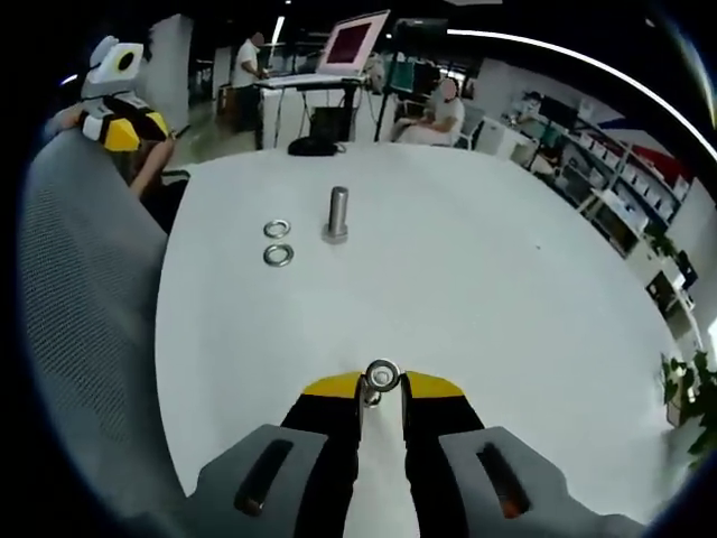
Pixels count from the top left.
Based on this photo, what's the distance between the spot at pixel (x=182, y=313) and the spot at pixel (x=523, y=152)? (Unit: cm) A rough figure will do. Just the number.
438

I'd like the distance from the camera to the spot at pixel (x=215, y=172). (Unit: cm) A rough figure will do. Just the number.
38

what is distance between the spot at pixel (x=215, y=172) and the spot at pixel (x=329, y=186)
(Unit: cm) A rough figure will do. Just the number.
26

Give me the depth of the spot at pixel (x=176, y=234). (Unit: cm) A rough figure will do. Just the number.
25

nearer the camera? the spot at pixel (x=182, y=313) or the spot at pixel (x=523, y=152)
spot at pixel (x=182, y=313)

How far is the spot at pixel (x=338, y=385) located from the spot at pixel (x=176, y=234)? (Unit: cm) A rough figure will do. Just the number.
33

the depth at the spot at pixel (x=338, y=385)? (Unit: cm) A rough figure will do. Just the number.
9

